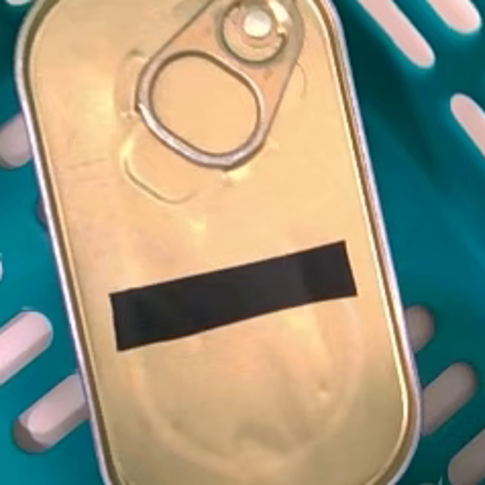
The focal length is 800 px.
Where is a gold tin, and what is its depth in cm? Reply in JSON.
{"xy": [186, 86], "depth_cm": 13.8}
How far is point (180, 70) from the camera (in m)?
0.138
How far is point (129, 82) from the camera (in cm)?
13.6
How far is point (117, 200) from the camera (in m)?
0.136
